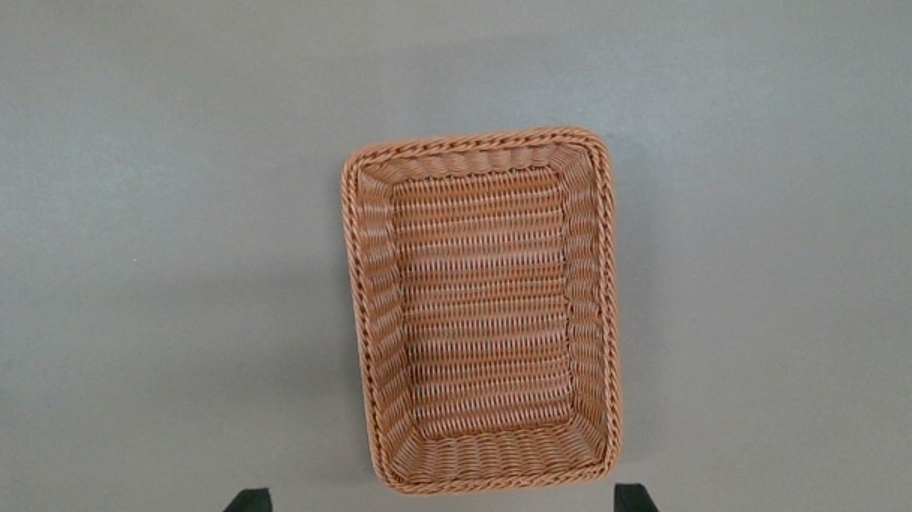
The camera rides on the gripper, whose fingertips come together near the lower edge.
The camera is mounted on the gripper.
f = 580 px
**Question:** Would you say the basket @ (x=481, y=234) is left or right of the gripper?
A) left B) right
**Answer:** B)

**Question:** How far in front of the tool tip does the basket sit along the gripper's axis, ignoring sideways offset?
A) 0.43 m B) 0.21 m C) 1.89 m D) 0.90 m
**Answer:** A)

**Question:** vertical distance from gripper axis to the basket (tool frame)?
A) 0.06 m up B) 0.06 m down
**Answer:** A)

